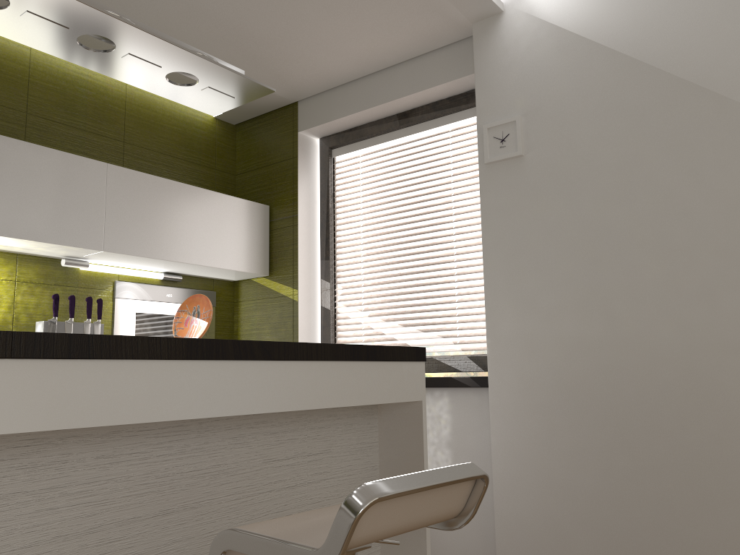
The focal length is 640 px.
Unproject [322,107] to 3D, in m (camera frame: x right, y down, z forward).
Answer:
(-0.28, -0.99, 3.74)

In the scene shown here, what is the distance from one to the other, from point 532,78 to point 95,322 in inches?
92.5

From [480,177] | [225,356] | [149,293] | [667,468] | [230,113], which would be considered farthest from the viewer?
[230,113]

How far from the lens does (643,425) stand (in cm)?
238

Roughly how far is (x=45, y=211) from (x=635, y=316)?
250cm

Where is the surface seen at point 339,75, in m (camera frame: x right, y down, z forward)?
(-0.17, -1.11, 3.53)

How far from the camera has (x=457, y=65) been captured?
10.5 ft

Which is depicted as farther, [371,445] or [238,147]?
[238,147]

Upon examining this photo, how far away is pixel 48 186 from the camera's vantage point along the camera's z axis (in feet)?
9.31

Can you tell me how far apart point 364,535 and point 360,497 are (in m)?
0.11

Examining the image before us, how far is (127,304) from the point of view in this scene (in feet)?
11.3

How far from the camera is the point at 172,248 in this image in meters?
3.32

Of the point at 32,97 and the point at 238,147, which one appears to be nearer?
the point at 32,97

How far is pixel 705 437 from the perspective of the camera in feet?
7.38

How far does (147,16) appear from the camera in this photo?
2920mm

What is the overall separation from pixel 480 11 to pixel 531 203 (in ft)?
3.06

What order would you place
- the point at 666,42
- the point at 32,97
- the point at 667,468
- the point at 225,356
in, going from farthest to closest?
1. the point at 32,97
2. the point at 666,42
3. the point at 667,468
4. the point at 225,356

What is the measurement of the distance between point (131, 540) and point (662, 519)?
5.92 ft

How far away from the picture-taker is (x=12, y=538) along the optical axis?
1.40 meters

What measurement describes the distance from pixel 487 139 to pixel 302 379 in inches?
61.2

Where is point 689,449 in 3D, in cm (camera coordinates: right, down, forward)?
(113, 61, 228)

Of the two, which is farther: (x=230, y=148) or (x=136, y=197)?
(x=230, y=148)

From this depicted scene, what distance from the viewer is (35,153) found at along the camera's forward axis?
111 inches
